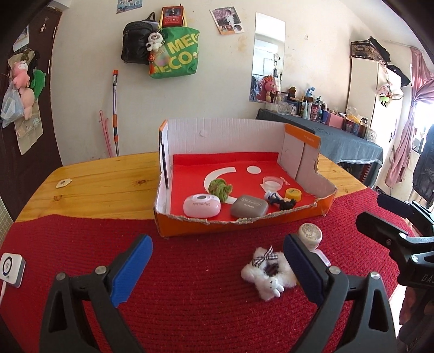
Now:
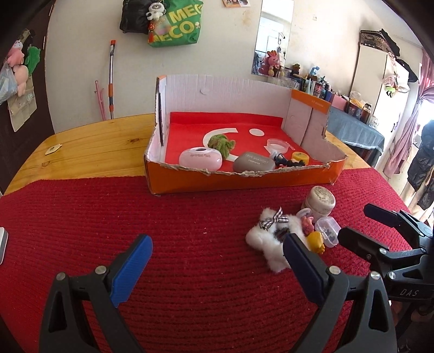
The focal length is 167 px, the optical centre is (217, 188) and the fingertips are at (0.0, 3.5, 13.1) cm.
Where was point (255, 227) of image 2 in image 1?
[248, 264]
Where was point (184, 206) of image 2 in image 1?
[189, 248]
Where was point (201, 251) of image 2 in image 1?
[204, 284]
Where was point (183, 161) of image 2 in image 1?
[187, 208]
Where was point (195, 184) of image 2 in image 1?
[198, 230]
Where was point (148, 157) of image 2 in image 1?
[157, 209]
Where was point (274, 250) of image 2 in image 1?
[264, 283]
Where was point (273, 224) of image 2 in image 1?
[263, 261]
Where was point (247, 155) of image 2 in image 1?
[243, 199]
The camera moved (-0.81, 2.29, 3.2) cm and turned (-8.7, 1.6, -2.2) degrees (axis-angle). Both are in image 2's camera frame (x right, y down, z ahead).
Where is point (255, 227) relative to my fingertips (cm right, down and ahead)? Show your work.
Match in image 1: (248, 264)
Lens distortion: too large to triangulate
Depth by eye ≈ 14.4 cm
Right of the camera ≈ 3.4 cm
Down from the camera ≈ 3.5 cm
Offset = (right, down, depth) - fingertips = (3.4, 3.5, 14.4) - (0.0, 3.5, 13.1) = (3.4, 0.0, 1.3) cm
Between the fingers? maybe
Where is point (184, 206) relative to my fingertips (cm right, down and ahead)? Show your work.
Match in image 1: (189, 248)
Lens distortion: too large to triangulate
Depth by eye ≈ 16.9 cm
Right of the camera = (x - centre x) × depth / focal length = (184 - 217) × 16.9 / 167 = -3.3 cm
Down from the camera = (y - centre y) × depth / focal length = (206 - 188) × 16.9 / 167 = 1.8 cm
Offset = (right, down, depth) - fingertips = (-3.3, 1.8, 16.9) - (0.0, 3.5, 13.1) = (-3.3, -1.7, 3.8) cm
Between the fingers? no
